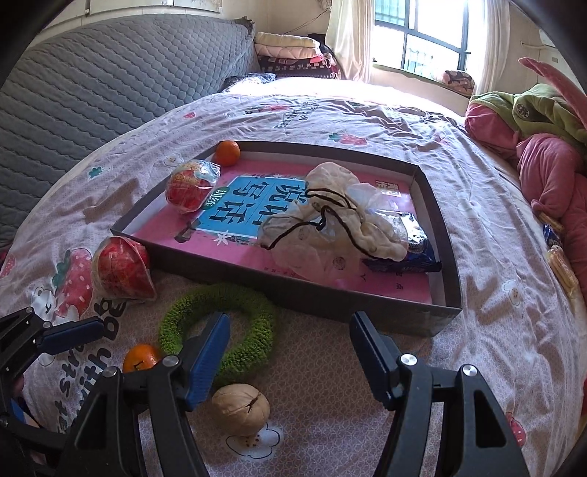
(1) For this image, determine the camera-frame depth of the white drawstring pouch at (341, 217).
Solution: 5 in
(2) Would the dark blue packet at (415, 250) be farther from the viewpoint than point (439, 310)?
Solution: Yep
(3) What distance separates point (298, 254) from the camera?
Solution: 6 in
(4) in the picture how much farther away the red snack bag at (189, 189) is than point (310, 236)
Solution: 2 in
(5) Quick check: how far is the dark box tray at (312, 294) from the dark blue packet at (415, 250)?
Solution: 3 in
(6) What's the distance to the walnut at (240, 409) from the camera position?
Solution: 4 in
